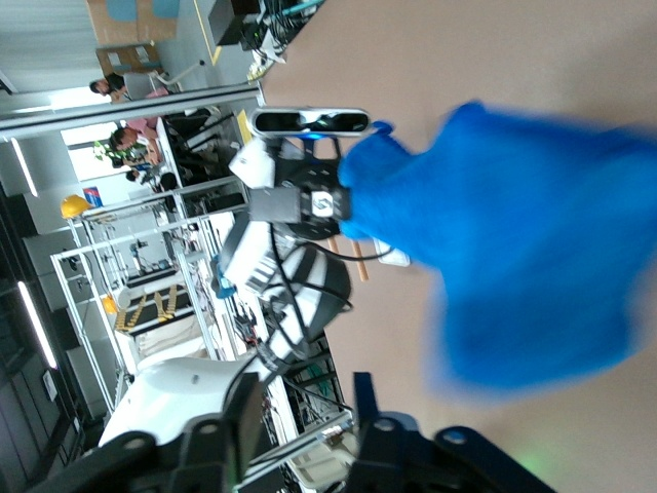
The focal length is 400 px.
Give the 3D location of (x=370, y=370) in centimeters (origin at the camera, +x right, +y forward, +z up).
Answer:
(10.9, 110.9, -34.1)

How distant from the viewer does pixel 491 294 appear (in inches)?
9.66

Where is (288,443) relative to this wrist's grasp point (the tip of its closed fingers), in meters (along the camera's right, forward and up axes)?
(-0.145, 1.299, -0.662)

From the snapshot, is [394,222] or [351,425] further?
[351,425]

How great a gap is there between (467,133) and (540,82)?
28.8cm

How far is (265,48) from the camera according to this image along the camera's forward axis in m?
0.994

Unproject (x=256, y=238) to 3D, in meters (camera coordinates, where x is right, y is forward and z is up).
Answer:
(-0.092, 0.487, 0.011)

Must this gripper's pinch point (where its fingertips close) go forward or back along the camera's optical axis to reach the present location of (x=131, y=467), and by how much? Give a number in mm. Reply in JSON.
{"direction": "back", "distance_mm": 62}

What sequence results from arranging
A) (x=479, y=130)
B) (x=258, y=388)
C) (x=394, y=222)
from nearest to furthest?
(x=258, y=388)
(x=479, y=130)
(x=394, y=222)

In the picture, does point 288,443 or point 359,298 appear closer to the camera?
point 359,298

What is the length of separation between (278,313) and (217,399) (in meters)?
0.143

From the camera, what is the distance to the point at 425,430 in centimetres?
93.0

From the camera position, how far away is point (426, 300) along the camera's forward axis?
78.2 cm

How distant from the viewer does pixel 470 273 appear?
251 millimetres

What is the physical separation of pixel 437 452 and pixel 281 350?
0.479 m

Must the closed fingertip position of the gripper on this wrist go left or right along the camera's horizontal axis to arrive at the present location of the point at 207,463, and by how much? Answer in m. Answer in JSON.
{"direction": "left", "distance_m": 0.019}

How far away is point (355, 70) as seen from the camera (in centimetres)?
76.3

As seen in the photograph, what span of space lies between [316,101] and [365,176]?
653mm

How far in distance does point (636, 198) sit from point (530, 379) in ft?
0.391

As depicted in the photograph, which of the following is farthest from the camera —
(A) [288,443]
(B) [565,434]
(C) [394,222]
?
(A) [288,443]

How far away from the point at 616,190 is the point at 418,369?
0.732 m

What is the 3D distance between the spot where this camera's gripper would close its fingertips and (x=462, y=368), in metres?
0.130

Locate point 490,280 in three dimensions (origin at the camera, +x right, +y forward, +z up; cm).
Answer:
(9.8, 24.5, -2.0)

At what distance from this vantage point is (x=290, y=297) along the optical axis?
48.9 centimetres

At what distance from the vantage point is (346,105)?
2.707 feet

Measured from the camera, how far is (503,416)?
2.241 ft
